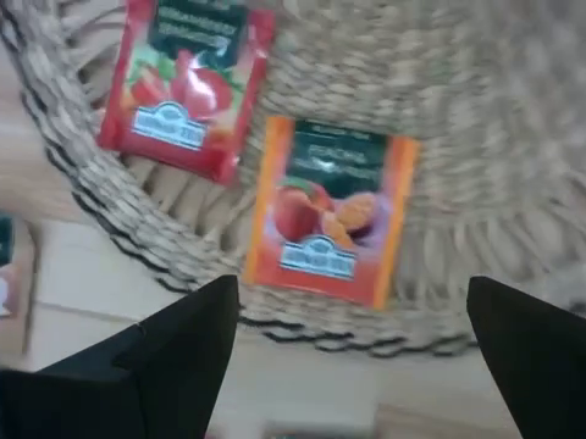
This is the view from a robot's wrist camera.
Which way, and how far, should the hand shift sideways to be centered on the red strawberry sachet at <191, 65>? Around 6.4 centimeters to the left.
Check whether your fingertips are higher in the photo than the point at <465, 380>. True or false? True.
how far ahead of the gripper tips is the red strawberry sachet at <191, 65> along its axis About 8.4 centimeters along the axis.
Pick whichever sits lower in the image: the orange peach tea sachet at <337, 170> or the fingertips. The fingertips are lower in the image.
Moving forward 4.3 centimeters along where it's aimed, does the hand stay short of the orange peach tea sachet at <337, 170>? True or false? True.
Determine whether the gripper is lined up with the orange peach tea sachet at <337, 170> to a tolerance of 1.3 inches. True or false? True.
